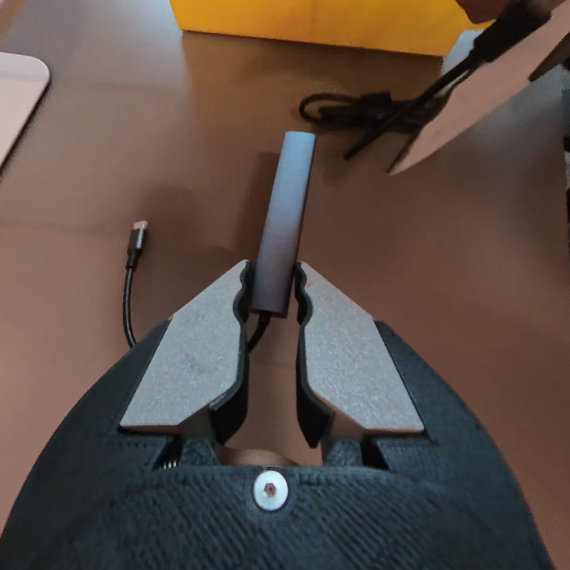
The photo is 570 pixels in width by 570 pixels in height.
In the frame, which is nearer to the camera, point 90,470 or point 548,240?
point 90,470

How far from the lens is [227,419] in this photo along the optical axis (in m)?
0.070

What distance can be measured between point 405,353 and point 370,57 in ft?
1.051

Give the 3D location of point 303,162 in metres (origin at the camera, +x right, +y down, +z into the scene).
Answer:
(0.010, -0.074, 0.175)

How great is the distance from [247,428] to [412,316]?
13.6cm

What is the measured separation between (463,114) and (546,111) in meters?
0.218

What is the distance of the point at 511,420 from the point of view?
18.8 cm

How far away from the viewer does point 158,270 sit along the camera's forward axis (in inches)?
8.21

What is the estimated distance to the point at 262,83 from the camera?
0.272 m

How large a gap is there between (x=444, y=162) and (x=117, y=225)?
27.4 cm

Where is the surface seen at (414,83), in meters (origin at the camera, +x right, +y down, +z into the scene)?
(0.120, -0.189, 0.279)

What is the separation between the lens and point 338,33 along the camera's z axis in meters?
0.275

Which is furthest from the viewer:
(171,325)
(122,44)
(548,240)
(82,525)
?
(122,44)

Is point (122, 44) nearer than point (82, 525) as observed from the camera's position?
No

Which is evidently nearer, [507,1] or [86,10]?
[507,1]

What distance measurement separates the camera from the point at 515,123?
268mm

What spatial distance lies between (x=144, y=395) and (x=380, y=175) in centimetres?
24.1

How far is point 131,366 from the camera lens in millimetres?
76

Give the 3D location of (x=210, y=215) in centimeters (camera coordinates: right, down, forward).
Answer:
(-6.0, -5.5, 22.5)

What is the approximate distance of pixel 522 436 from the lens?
185 mm

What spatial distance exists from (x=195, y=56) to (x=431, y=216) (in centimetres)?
26.7

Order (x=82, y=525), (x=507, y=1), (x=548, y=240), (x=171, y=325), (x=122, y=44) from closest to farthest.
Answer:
1. (x=82, y=525)
2. (x=171, y=325)
3. (x=507, y=1)
4. (x=548, y=240)
5. (x=122, y=44)

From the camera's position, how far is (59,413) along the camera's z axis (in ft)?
0.572
